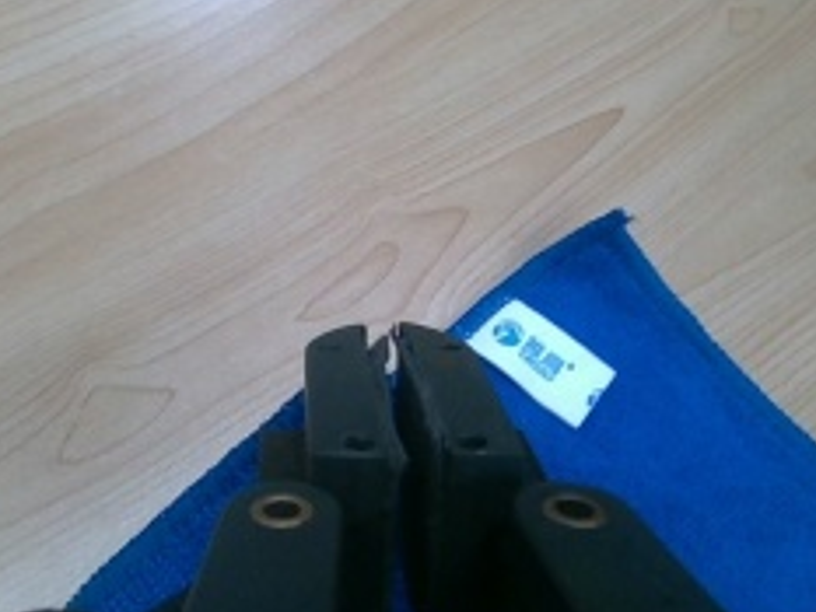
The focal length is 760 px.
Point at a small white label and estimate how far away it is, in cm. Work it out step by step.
Location: (520, 340)
Opposite edges: (493, 320), (594, 400)
Span in pixels = sqrt((594 - 493)^2 + (400 - 320)^2) = 129 px
Physical span ≈ 3.4 cm
Distance from the camera = focal length * physical span / span in pixels = 760 * 3.4 / 129 = 20.0 cm
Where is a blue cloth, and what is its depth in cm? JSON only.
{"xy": [754, 508], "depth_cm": 19.1}
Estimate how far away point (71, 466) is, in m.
0.176
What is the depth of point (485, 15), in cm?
25.7
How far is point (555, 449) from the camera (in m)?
0.194
